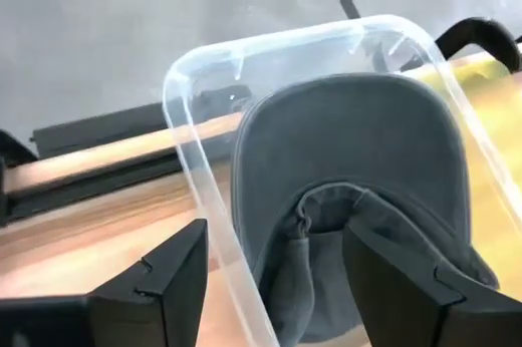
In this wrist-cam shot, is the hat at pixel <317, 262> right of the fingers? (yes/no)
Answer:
Yes.
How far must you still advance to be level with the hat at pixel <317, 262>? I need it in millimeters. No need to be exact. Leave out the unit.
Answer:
144
